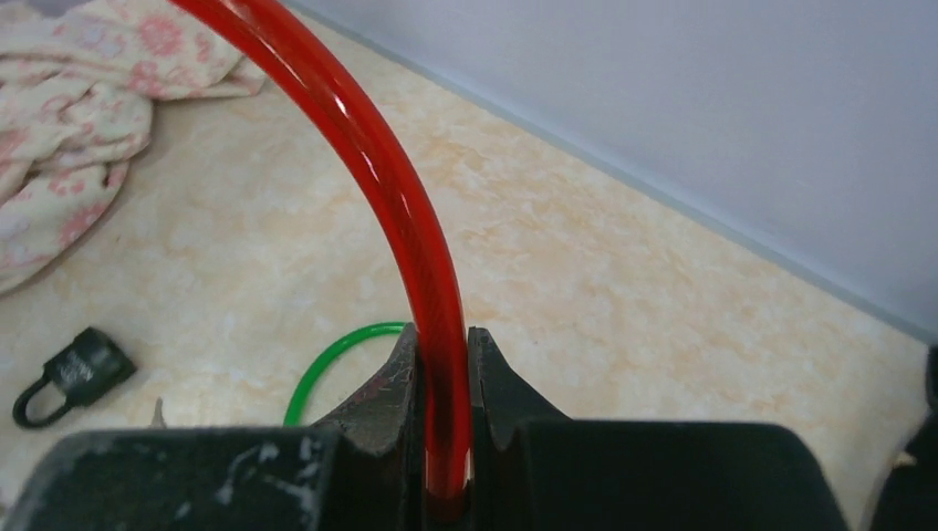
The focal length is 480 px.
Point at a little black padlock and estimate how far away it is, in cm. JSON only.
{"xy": [92, 365], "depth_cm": 40.9}
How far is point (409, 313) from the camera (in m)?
0.490
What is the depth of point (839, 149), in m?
0.461
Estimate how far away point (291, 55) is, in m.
0.097
